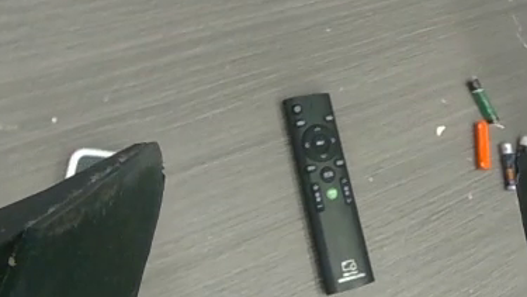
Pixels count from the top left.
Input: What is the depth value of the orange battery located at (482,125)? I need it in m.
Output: 0.548
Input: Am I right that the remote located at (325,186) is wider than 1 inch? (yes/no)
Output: Yes
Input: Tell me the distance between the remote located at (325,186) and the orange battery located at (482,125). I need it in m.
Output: 0.166
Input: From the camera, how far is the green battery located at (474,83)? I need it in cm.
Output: 56.2
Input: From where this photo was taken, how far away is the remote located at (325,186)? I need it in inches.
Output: 18.3
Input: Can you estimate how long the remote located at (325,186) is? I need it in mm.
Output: 150
